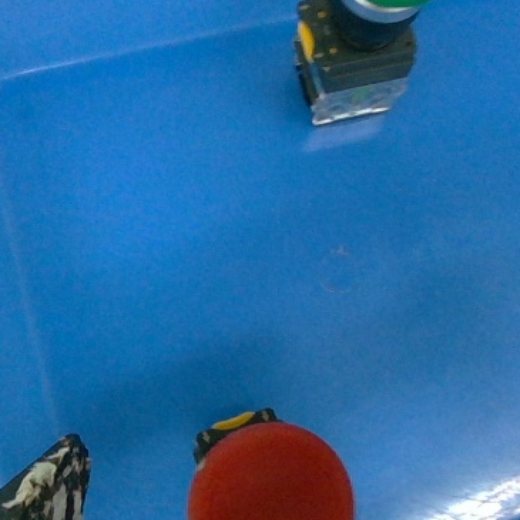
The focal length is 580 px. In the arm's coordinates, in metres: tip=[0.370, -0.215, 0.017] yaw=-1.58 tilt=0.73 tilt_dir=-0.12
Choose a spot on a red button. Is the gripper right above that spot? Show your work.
Red button: pixel (271, 506)
Going straight down, the gripper lands at: (307, 452)
Gap right in the image ≈ -0.008 m
Gap up in the image ≈ -0.011 m
Image right, in the arm's axes = (cos(yaw), sin(yaw)) = (cos(-1.58), sin(-1.58)) = (-0.009, -1.000)
Image up, in the arm's axes = (-sin(yaw), cos(yaw)) = (1.000, -0.009)
Move = gap right × image right + gap up × image up = -0.008 × (-0.009, -1.000) + (-0.011) × (1.000, -0.009) = (-0.011, 0.008) m
New position = tip + move = (0.370, -0.215) + (-0.011, 0.008) = (0.359, -0.207) m
Length of the move = √((-0.011)² + 0.008²) = 0.014 m
Lined up (within 0.02 m)? 0.014 < 0.02, so yes
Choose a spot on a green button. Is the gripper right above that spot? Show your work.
Green button: pixel (371, 26)
Going straight down, the gripper lands at: (307, 452)
Gap right in the image ≈ 0.027 m
Gap up in the image ≈ 0.124 m
Image right, in the arm's axes = (cos(yaw), sin(yaw)) = (cos(-1.58), sin(-1.58)) = (-0.009, -1.000)
Image up, in the arm's axes = (-sin(yaw), cos(yaw)) = (1.000, -0.009)
Move = gap right × image right + gap up × image up = 0.027 × (-0.009, -1.000) + 0.124 × (1.000, -0.009) = (0.124, -0.028) m
New position = tip + move = (0.370, -0.215) + (0.124, -0.028) = (0.494, -0.243) m
Length of the move = √(0.124² + (-0.028)²) = 0.127 m
Lined up (within 0.02 m)? 0.127 ≥ 0.02, so no
